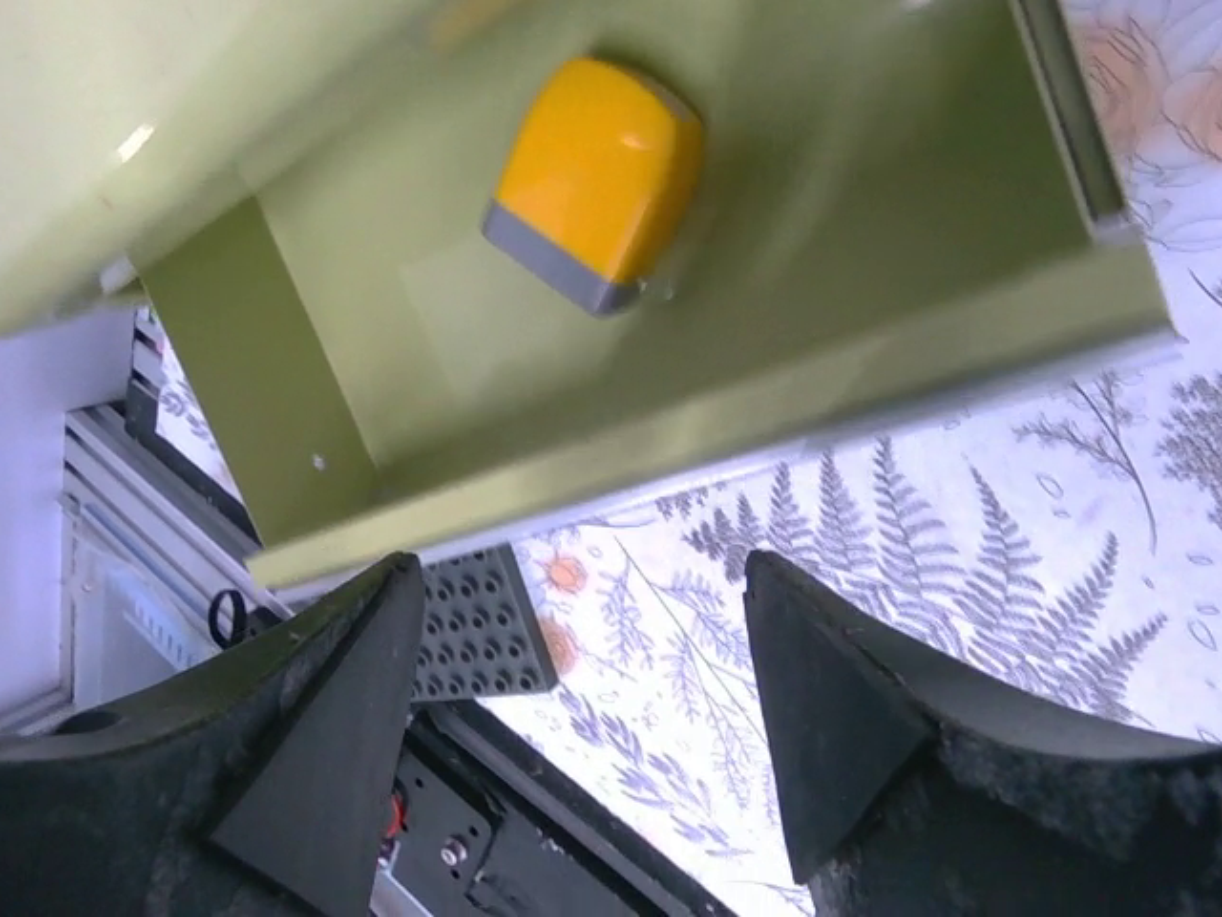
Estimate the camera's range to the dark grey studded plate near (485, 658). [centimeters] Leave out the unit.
39.3
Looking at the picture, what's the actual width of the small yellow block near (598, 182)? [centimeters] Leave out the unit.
4.5
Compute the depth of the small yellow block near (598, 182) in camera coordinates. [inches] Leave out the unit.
7.7
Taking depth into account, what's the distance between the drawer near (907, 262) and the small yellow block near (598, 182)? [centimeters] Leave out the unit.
7.3
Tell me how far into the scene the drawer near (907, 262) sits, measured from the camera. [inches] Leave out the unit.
7.2
